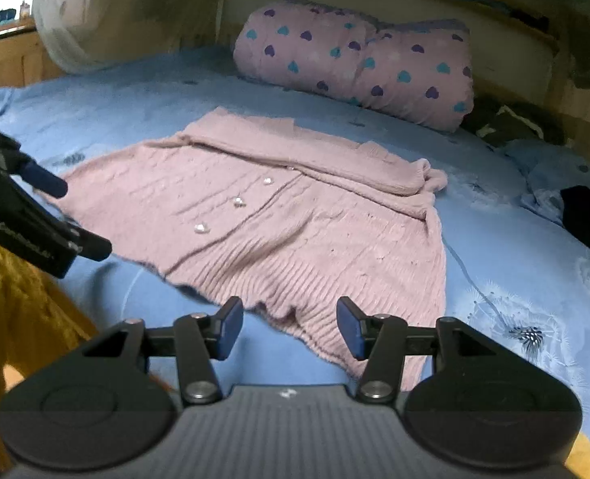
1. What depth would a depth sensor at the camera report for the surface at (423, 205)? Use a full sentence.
The surface at (423, 205) appears at a camera distance of 0.351 m.
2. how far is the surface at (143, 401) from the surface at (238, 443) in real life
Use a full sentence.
The vector from the surface at (238, 443) to the surface at (143, 401) has a length of 0.022 m.
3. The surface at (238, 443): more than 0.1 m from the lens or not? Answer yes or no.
No
